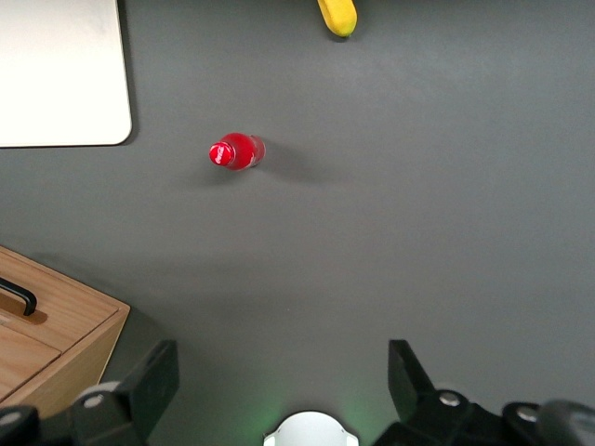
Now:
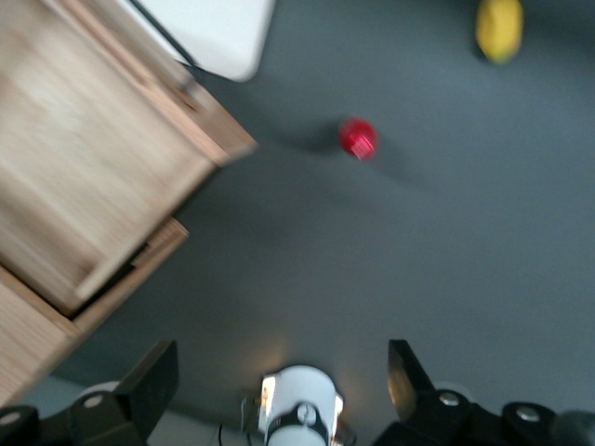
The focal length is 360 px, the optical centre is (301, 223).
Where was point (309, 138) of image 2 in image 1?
[208, 172]
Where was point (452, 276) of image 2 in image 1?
[409, 258]
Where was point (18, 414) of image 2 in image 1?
on the gripper
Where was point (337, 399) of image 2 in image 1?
[348, 439]
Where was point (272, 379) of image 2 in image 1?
[272, 439]
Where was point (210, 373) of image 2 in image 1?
out of view
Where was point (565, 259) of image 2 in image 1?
[516, 198]
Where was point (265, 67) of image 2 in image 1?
[142, 121]
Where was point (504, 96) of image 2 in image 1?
[375, 63]
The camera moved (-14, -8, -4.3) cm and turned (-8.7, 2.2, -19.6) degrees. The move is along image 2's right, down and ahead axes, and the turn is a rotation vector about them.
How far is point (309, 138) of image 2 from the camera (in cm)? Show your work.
Match in image 1: (208, 172)
Lens distortion: small
With the camera's turn undone = (208, 172) rotated by (8.7, -2.2, 19.6) degrees = (223, 82)
Parallax in x = 223 − 309 = -86 px
Pixels from centre = 223 − 301 = -78 px
Depth = (focal length × move right − pixels from centre × move ahead) ÷ parallax = (360 × (-14) − (-78) × (-4.3)) ÷ (-86) = (-5040 − 335.4) ÷ (-86) = -5375.4 ÷ (-86) = 62.5 cm
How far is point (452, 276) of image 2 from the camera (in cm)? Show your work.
Match in image 1: (409, 258)
Lens distortion: small
With the camera's turn undone = (409, 258) rotated by (8.7, -2.2, 19.6) degrees = (385, 235)
Parallax in x = 385 − 452 = -67 px
Pixels from centre = 385 − 301 = 84 px
Depth = (focal length × move right − pixels from centre × move ahead) ÷ parallax = (360 × (-14) − 84 × (-4.3)) ÷ (-67) = (-5040 − (-361.2)) ÷ (-67) = -4678.8 ÷ (-67) = 69.8 cm
